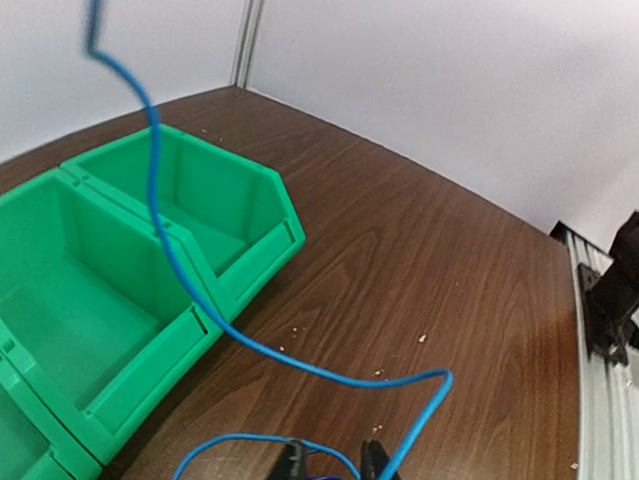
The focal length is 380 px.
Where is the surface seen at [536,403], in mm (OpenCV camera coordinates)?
(195, 145, 279)

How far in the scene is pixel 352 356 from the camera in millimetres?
282

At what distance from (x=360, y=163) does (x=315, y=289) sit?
28.1 cm

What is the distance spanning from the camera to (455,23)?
530 millimetres

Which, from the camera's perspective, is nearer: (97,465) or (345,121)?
(97,465)

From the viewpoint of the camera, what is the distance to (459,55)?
554 mm

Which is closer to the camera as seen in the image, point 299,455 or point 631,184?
point 299,455

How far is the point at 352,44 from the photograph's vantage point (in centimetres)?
63.4

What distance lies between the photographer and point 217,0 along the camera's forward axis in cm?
59.3

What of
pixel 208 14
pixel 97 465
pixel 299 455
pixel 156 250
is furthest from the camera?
pixel 208 14

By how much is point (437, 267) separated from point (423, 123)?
1.116 ft

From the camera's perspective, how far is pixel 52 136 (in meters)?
0.444

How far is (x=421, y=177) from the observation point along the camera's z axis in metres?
0.577

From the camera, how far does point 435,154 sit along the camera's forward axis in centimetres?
65.2

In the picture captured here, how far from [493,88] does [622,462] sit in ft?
1.835

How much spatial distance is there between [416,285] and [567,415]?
20.1cm

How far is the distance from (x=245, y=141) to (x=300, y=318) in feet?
1.044

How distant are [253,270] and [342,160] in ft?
1.053

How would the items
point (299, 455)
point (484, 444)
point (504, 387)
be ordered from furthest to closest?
point (504, 387)
point (484, 444)
point (299, 455)

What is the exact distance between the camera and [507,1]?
1.543 ft

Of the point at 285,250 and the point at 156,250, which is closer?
the point at 156,250

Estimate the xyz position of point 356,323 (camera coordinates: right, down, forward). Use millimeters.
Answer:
(30, 70, 310)

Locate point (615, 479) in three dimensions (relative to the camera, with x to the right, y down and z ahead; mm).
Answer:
(268, 213, 219)
